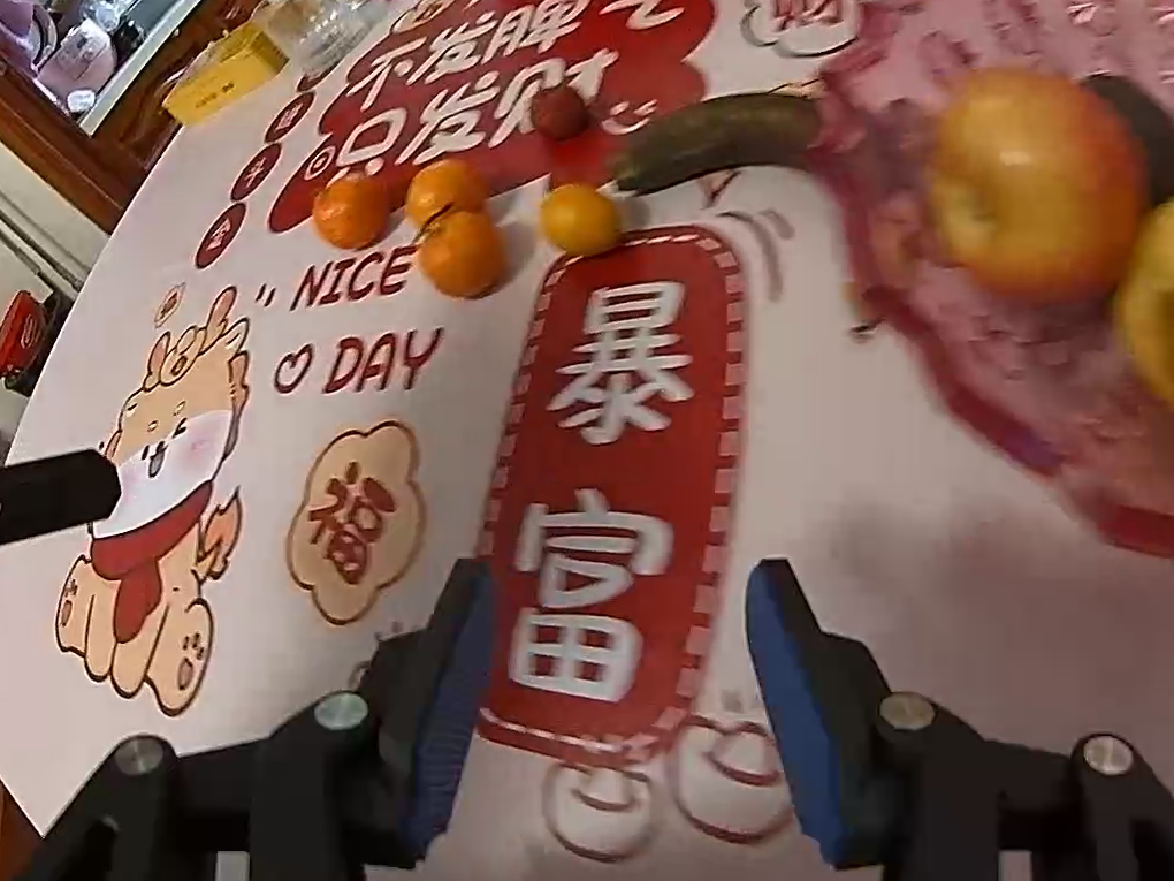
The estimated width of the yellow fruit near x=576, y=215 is 3.4 cm.
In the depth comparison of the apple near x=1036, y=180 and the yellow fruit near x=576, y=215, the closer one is the apple.
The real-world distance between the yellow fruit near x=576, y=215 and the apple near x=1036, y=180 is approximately 18.5 cm.
